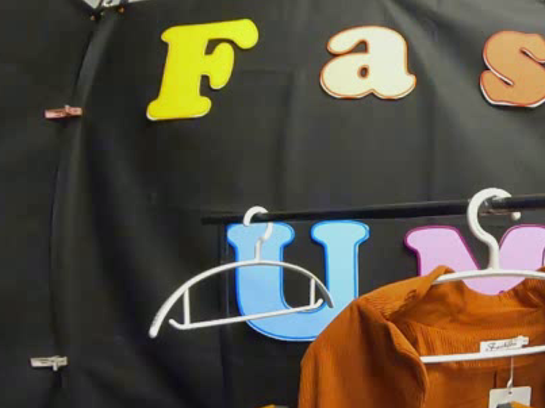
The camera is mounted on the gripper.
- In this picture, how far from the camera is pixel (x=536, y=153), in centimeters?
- Somewhere near 94.8 centimeters.
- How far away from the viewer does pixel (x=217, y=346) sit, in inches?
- I'd say 40.6 inches.
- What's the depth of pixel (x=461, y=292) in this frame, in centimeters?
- Roughly 45.5 centimeters from the viewpoint.
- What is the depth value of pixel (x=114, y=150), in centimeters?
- Maybe 116.7 centimeters.
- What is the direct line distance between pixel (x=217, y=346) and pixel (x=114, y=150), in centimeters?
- 65.5 centimeters or so.
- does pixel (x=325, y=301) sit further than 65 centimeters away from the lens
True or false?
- True.
